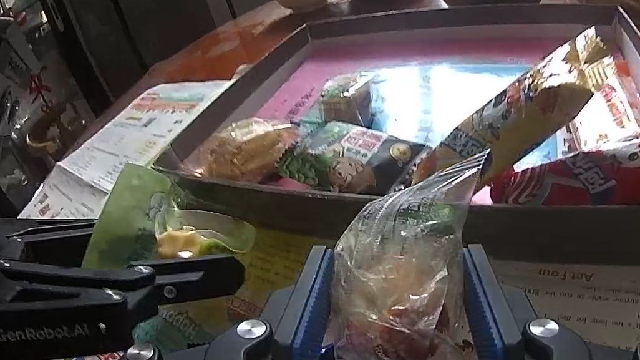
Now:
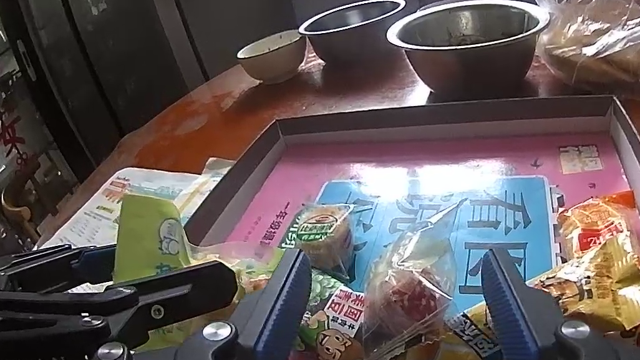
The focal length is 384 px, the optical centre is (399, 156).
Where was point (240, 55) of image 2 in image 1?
out of view
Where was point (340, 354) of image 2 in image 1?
[351, 178]
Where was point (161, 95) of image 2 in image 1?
[189, 38]
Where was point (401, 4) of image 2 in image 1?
out of view
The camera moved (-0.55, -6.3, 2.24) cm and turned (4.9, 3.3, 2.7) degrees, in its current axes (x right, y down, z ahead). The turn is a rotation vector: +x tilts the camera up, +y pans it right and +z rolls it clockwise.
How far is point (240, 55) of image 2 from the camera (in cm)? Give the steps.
Same point in image 1: out of view, so can't triangulate
Depth by eye ≈ 54.8 cm
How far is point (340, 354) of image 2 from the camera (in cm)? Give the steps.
Same point in image 1: (351, 178)
Lens distortion: too large to triangulate
Depth by eye ≈ 15.8 cm
